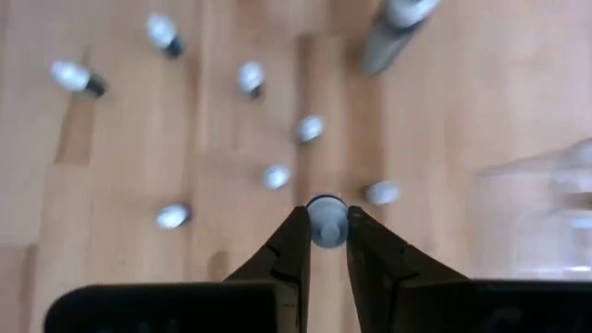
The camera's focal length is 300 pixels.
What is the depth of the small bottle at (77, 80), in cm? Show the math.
True size ~ 2.1 cm
Opposite edges: (74, 90), (83, 66)
Apparent size = sqrt((83 - 74)**2 + (90 - 66)**2) = 26 px
Depth = focal length * true size / apparent size = 300 * 2.1 / 26 = 24.2 cm
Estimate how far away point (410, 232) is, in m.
0.279
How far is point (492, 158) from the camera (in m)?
0.290
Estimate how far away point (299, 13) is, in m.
0.291
